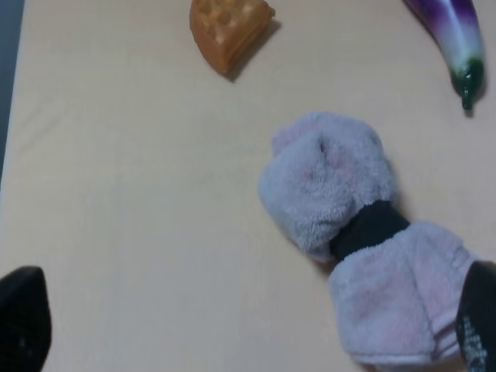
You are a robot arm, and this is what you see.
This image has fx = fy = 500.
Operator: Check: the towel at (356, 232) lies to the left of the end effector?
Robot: nope
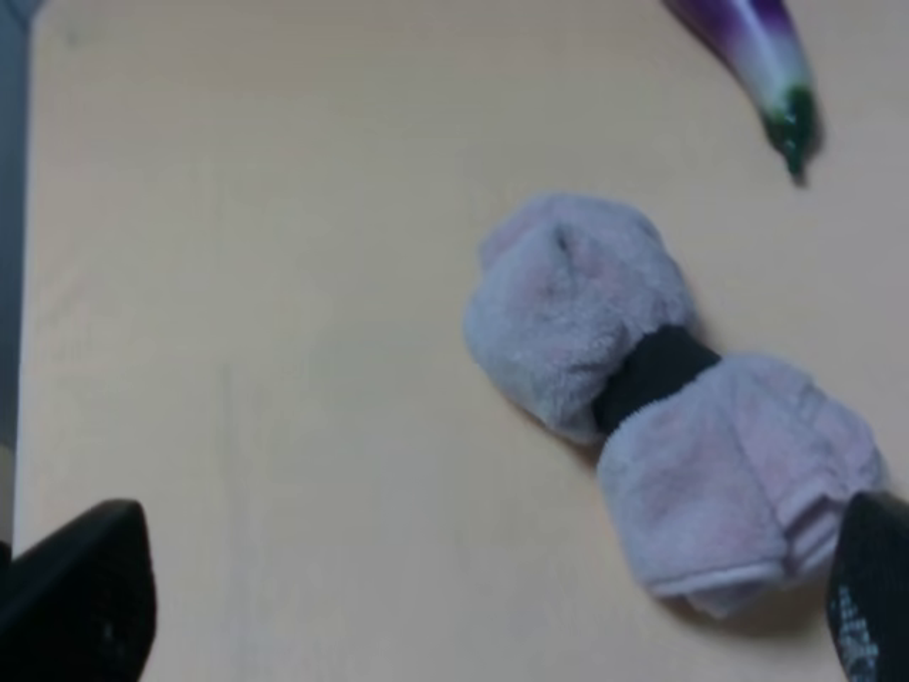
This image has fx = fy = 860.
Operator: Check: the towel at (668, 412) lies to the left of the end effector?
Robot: nope
